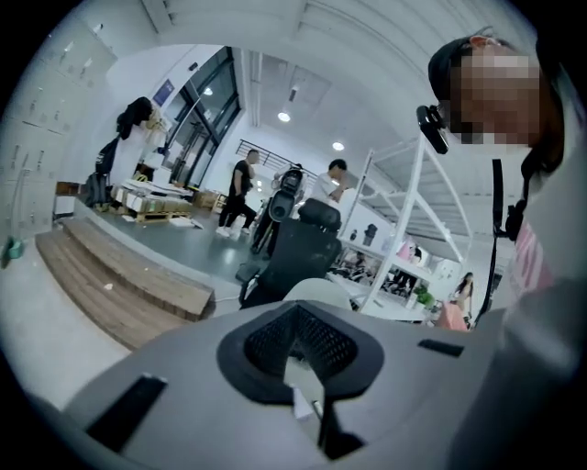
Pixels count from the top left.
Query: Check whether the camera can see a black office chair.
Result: yes
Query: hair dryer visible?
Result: no
